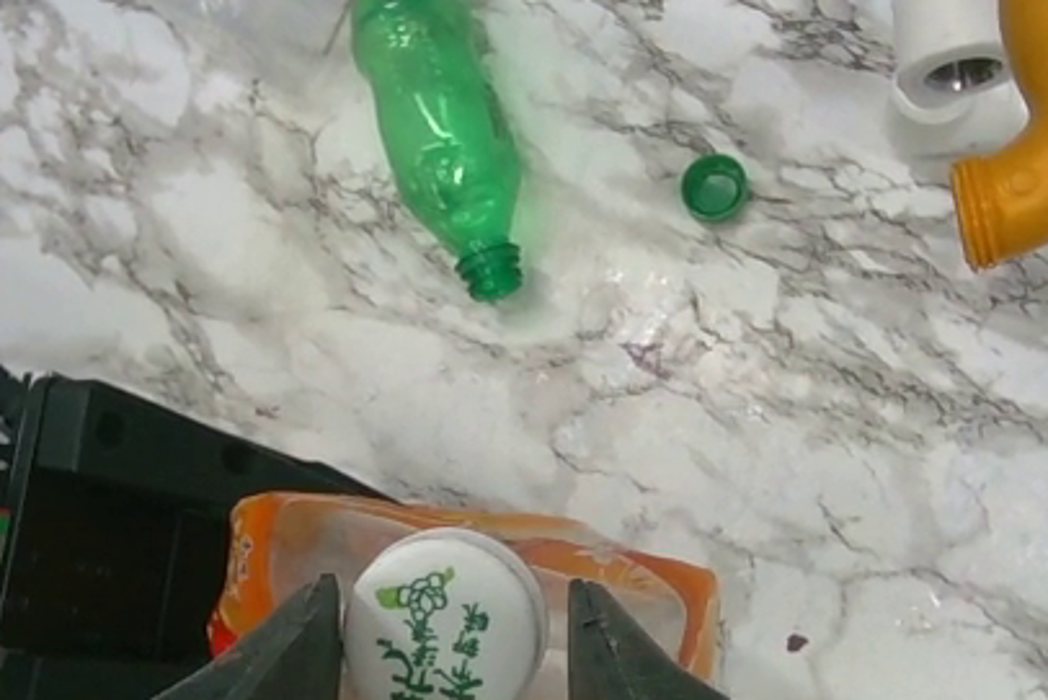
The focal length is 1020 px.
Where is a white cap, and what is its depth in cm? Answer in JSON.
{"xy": [445, 613], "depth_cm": 14.7}
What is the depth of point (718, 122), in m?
0.48
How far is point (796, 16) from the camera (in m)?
0.47
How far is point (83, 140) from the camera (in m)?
0.60
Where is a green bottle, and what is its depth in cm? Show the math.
Position in the image: (445, 135)
Edge pixels: (389, 154), (502, 117)
Size in the image = sqrt((502 - 389)**2 + (154 - 117)**2) = 119 px
Actual size ~ 5.6 cm
Distance from the camera = focal length * actual size / size in the image = 1020 * 5.6 / 119 = 48.0 cm
